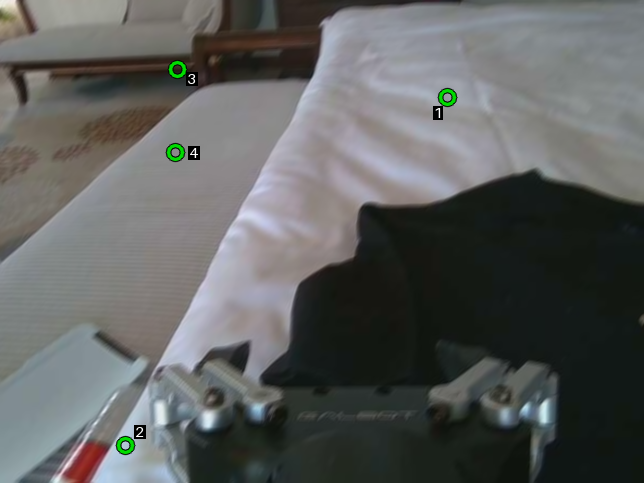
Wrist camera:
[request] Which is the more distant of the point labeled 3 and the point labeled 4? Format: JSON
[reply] {"value": "point labeled 3"}
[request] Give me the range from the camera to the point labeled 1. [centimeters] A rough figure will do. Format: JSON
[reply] {"value_cm": 66}
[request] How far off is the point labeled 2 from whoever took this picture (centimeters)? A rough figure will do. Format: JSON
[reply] {"value_cm": 25}
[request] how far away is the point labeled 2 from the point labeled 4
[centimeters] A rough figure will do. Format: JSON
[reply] {"value_cm": 87}
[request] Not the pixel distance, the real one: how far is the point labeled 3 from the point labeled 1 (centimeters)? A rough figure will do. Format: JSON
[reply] {"value_cm": 281}
